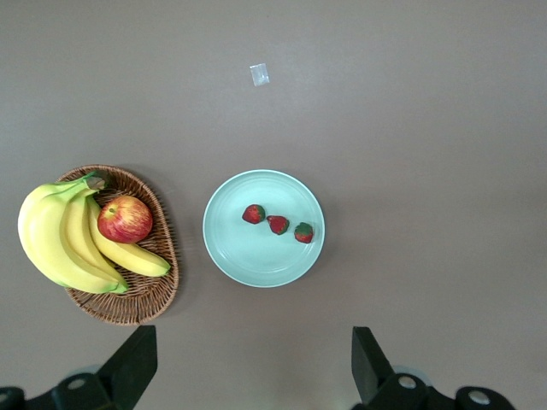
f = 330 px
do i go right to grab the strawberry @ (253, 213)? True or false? False
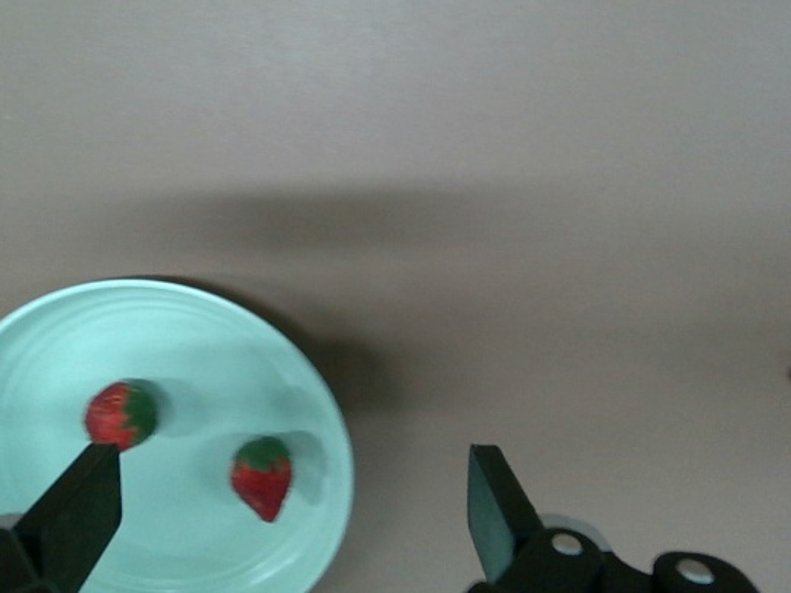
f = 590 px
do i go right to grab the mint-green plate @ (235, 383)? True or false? False
